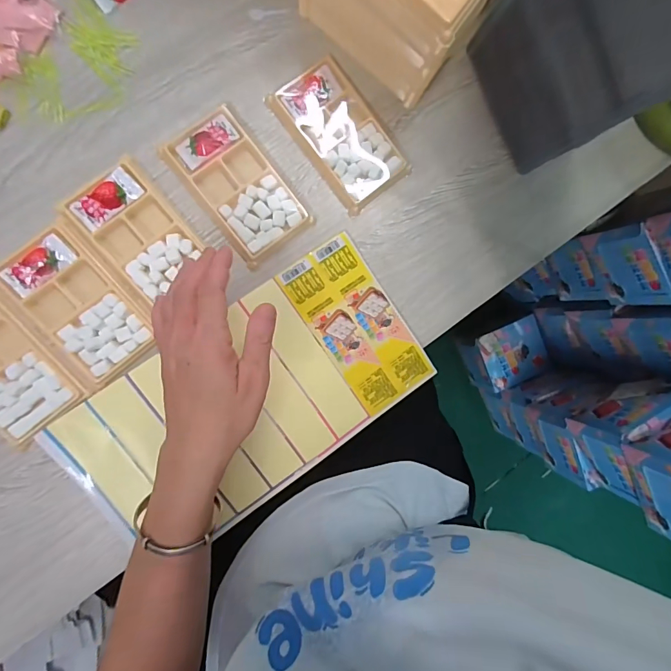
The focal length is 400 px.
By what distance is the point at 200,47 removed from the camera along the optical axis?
39.3 cm

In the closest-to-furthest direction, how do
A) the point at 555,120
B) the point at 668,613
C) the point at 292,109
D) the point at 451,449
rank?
the point at 668,613 → the point at 555,120 → the point at 292,109 → the point at 451,449

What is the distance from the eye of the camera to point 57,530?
1.270 feet

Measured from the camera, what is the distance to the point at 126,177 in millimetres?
375

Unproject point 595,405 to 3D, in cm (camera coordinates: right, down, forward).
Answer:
(46.3, 12.5, 68.7)

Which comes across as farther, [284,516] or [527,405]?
[527,405]

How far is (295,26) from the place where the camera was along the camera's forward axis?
15.62 inches

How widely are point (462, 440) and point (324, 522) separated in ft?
2.745

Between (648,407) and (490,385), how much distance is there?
0.390 m

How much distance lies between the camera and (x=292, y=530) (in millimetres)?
375

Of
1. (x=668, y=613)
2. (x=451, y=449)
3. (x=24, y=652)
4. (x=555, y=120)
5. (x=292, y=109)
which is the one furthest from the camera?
(x=24, y=652)

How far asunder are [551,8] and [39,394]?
1.737 ft

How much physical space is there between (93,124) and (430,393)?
466 mm

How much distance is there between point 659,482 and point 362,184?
0.569m

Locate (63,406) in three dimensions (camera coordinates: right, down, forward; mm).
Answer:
(-236, 63, 372)

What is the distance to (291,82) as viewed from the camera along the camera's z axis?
38.9 centimetres

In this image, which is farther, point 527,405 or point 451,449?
point 527,405

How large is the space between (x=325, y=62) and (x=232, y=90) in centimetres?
9.3

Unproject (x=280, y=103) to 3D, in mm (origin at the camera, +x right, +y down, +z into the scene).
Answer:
(-50, -220, 390)

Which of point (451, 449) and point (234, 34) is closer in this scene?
point (234, 34)

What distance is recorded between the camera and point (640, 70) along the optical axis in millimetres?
268

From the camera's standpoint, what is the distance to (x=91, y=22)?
1.248ft

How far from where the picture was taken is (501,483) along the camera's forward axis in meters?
1.146
